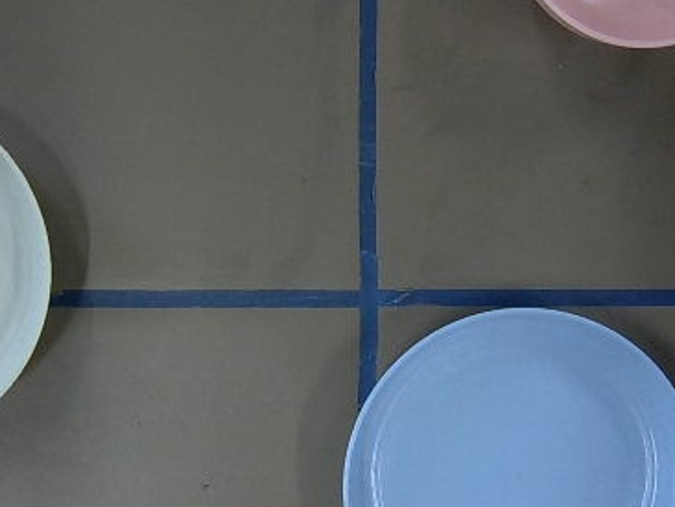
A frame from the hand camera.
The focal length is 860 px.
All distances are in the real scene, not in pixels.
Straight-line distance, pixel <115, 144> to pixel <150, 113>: 2.7 centimetres.
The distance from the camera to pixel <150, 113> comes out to 48.5 centimetres.
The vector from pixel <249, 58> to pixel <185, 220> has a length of 9.9 centimetres.
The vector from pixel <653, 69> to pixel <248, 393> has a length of 29.8 centimetres.
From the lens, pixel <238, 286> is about 49.2 centimetres away.
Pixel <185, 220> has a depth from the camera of 48.9 centimetres.
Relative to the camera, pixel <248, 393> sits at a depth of 49.6 centimetres.
